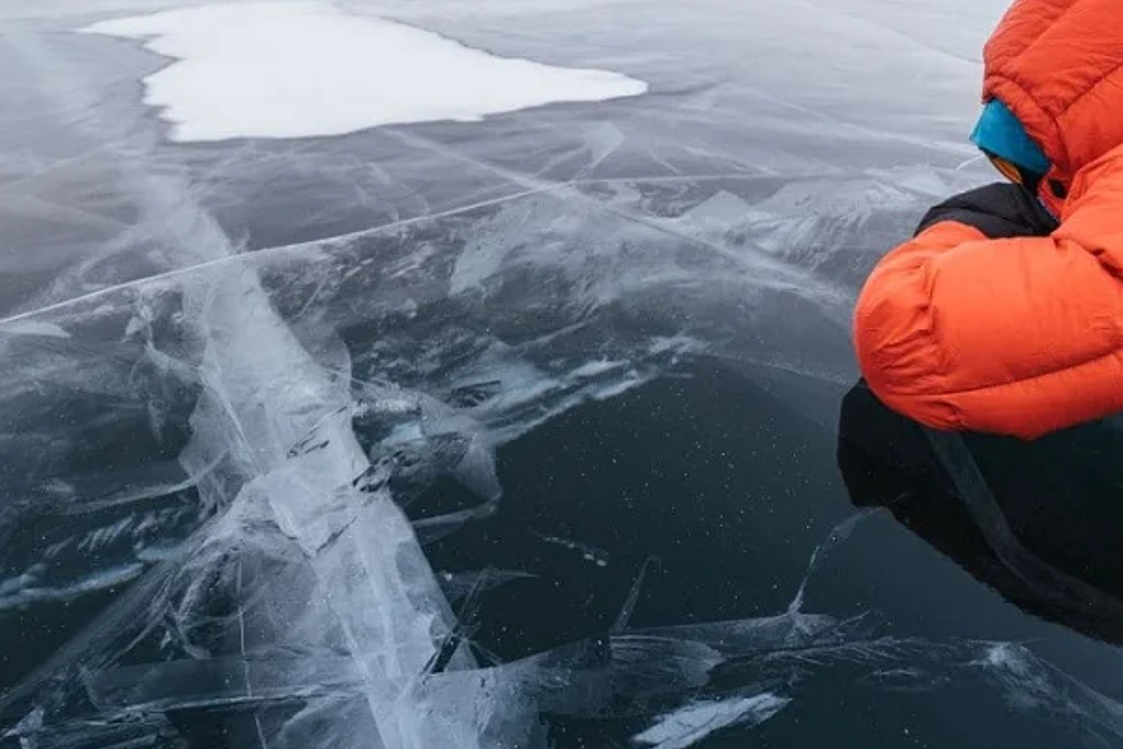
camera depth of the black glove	121 cm.
